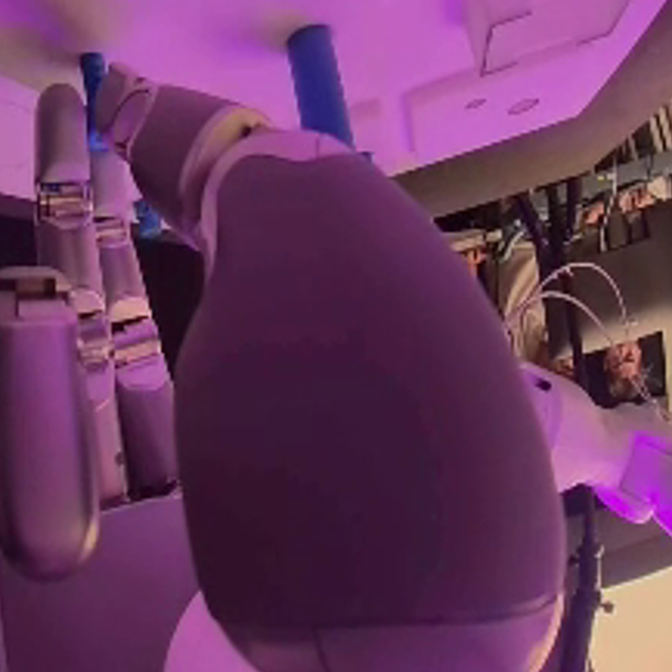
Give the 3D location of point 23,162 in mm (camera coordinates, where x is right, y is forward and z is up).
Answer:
(-156, 160, 68)

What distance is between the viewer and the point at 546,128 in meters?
0.373

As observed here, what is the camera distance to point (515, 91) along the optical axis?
0.232m

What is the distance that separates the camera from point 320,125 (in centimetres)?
12.1

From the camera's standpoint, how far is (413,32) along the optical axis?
163 millimetres

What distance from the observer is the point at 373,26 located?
15.1 centimetres

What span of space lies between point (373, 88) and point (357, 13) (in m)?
0.061

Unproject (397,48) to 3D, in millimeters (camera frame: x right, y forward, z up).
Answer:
(33, 172, 101)

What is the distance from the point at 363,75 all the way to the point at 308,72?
7.6 cm

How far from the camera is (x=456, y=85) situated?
8.35 inches

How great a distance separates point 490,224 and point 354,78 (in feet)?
5.482

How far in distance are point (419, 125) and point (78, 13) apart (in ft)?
0.679

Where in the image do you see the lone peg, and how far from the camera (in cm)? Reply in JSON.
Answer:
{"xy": [314, 78], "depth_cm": 12.3}

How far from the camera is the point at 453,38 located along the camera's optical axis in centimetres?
17.5

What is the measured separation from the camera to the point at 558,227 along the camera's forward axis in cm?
81.9
